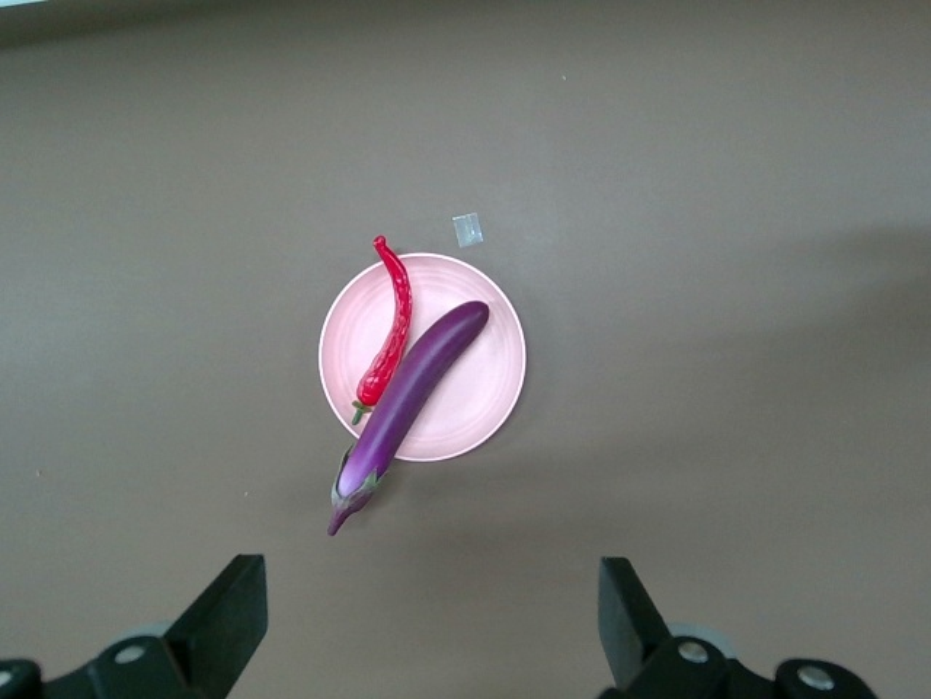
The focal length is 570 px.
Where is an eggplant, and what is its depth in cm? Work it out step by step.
Position in the image: (447, 338)
Edge pixels: (333, 508), (471, 301)
Size in pixels = sqrt((471 - 333)**2 + (508 - 301)**2) = 249 px
Real size ~ 22.4 cm
Depth = focal length * real size / size in pixels = 570 * 22.4 / 249 = 51.3 cm
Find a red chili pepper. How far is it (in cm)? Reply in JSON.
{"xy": [370, 389], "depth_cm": 53.6}
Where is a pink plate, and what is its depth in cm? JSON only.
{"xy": [473, 399], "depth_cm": 54.3}
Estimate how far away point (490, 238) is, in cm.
55.0
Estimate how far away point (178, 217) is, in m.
0.57
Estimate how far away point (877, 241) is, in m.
0.53
